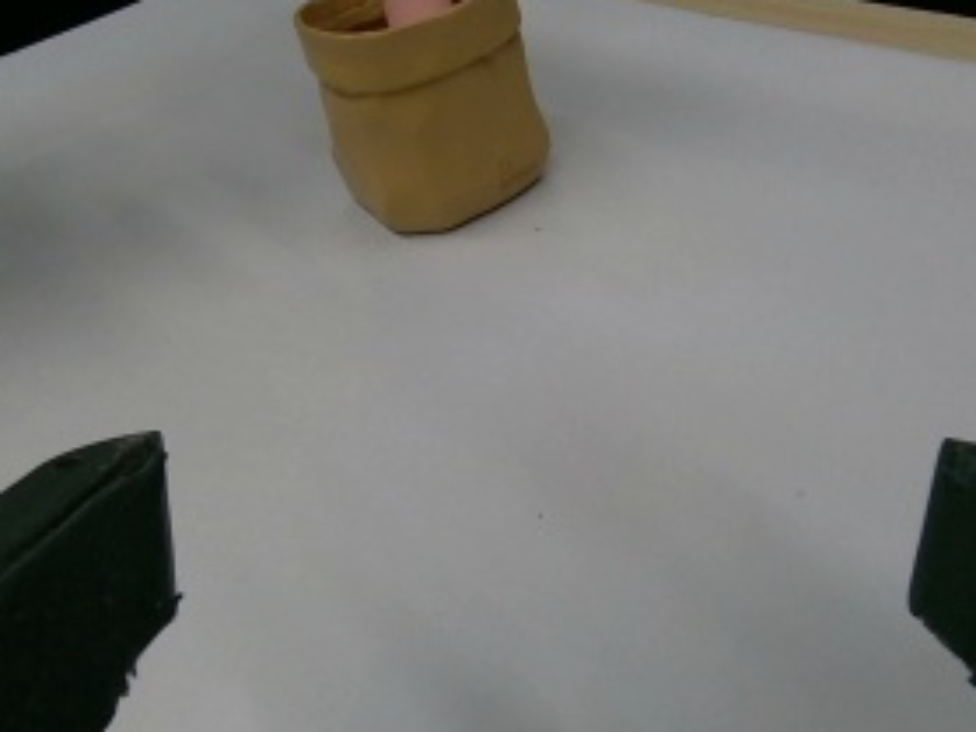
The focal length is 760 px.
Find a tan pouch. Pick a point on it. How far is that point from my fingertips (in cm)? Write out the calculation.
Where the fingertips would meet: at (524, 443), depth ~ 11.2 cm
Tan pouch: at (425, 103), depth ~ 25.6 cm
Forward = object depth - fingertip depth = 25.6 - 11.2 = 14.4 cm
Right of the fingertips ~ -2.2 cm
Down from the fingertips ~ -10.6 cm
Total distance = sqrt(forward**2 + right**2 + down**2) = sqrt(14.4**2 + (-2.2)**2 + (-10.6)**2) = 18.0 cm
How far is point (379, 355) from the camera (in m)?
0.249
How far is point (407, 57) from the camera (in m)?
0.245
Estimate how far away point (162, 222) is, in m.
0.335
